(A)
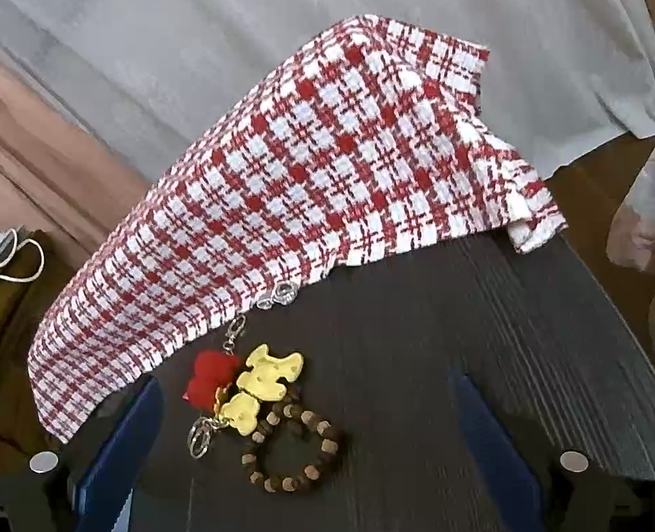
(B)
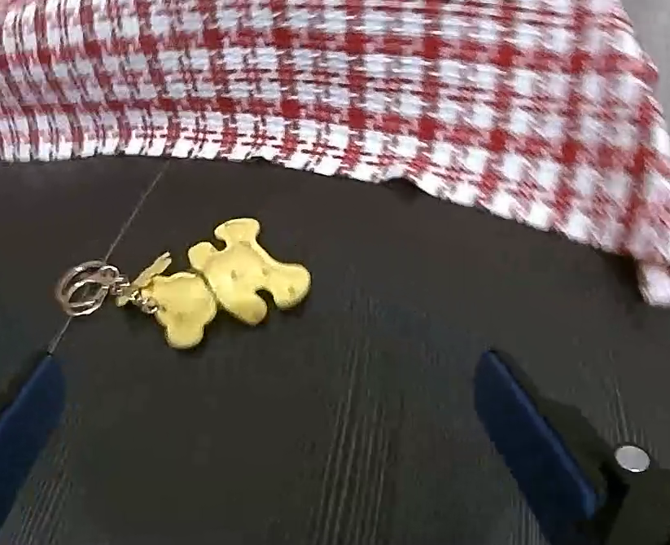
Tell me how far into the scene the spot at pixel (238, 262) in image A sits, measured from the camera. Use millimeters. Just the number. 354
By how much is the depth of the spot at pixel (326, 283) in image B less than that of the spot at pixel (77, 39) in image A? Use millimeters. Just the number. 409
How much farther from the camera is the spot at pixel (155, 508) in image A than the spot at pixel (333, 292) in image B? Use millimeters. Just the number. 44
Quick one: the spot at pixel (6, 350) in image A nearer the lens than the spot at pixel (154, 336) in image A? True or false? false
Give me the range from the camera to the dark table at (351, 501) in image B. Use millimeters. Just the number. 160
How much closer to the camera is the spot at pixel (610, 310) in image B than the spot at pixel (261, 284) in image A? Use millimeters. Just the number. 163
